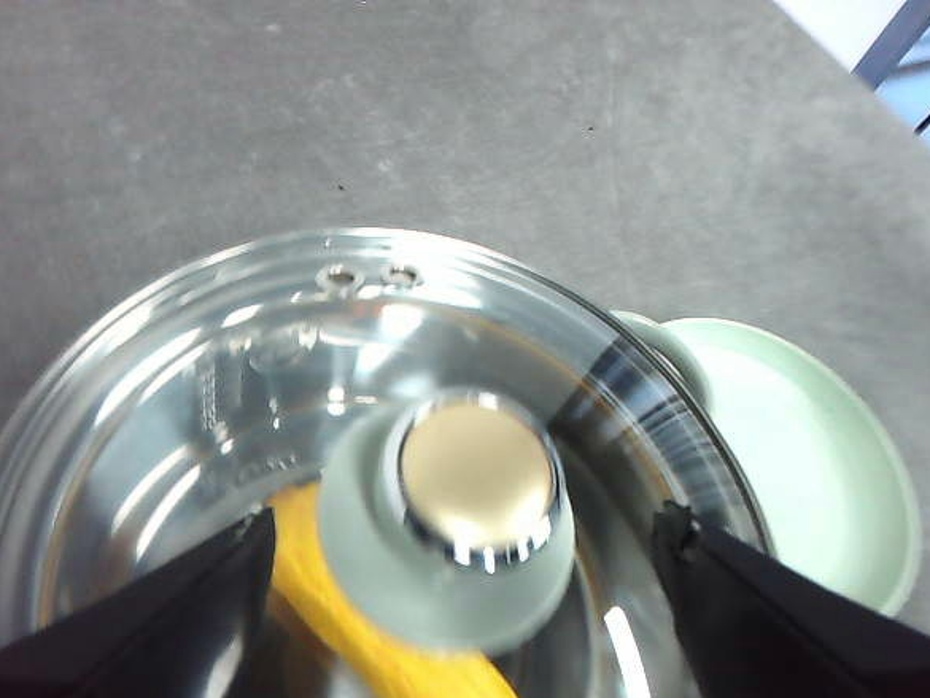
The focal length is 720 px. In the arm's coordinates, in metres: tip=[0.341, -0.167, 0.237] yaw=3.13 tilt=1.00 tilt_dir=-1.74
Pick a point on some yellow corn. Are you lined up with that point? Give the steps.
Yellow corn: pixel (409, 670)
Where the gripper would land if it went straight down: (411, 626)
Offset right in the image ≈ 0.012 m
Offset up in the image ≈ 0.009 m, after correcting for the viewing angle (in raw pixels, the point is below the landing spot)
Image right, in the arm's axes = (cos(yaw), sin(yaw)) = (cos(3.13), sin(3.13)) = (-1.000, 0.012)
Image up, in the arm's axes = (-sin(yaw), cos(yaw)) = (-0.012, -1.000)
Move = offset right × image right + offset up × image up = 0.012 × (-1.000, 0.012) + 0.009 × (-0.012, -1.000) = (-0.012, -0.009) m
New position = tip + move = (0.341, -0.167) + (-0.012, -0.009) = (0.329, -0.176) m
Length of the move = √((-0.012)² + (-0.009)²) = 0.015 m
Lined up (within 0.02 m)? 0.015 < 0.02, so yes
